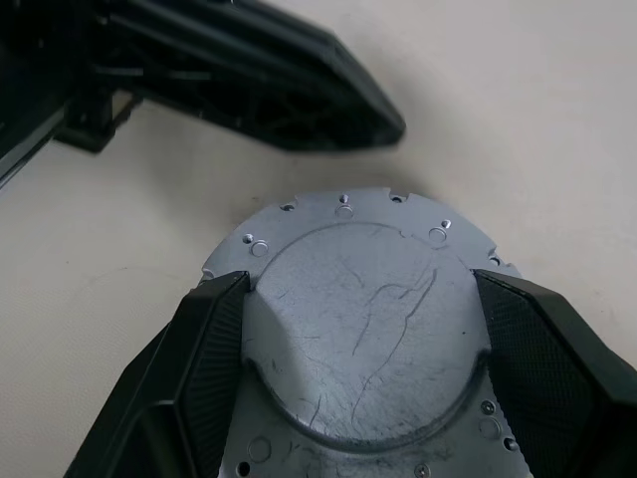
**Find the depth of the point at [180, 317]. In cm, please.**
roughly 7.1 centimeters

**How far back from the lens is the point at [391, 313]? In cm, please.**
roughly 9.0 centimeters

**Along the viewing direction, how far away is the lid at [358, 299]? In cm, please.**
roughly 9.2 centimeters

